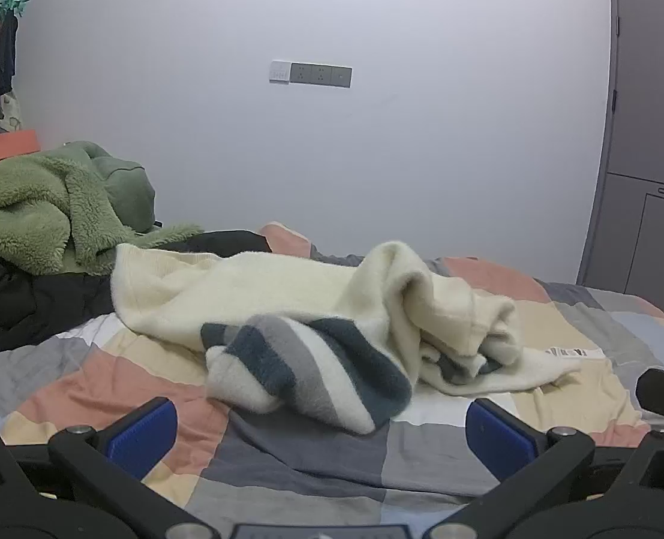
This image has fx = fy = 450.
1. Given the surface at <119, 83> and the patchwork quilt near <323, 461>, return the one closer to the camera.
The patchwork quilt near <323, 461>.
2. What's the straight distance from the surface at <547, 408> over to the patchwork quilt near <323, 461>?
31 cm.
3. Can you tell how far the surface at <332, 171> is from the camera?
209 cm.
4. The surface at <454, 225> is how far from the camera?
216 cm.
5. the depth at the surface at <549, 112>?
199 cm.
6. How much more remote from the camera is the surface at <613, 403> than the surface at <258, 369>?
9 cm.
